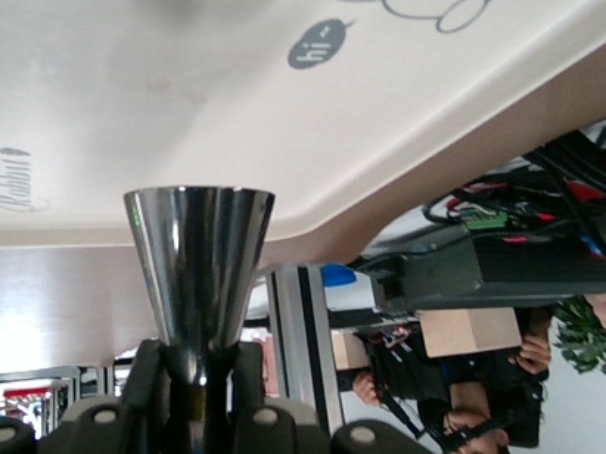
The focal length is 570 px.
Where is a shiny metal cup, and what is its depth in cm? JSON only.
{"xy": [198, 233], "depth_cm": 14.4}
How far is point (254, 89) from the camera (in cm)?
20.5
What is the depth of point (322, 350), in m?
0.48
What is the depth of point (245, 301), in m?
0.15
